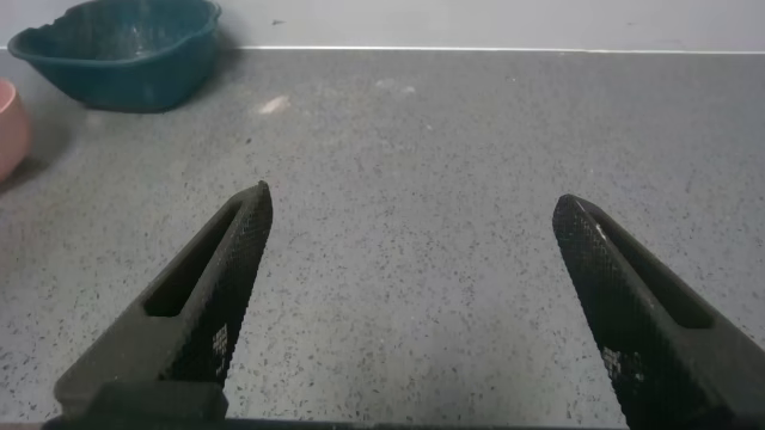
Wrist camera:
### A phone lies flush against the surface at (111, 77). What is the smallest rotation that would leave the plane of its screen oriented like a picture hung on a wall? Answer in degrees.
22 deg

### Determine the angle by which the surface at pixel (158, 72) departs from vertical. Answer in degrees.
23 deg

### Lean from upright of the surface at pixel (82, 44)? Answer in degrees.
24 deg

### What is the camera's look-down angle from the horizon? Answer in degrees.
45 deg

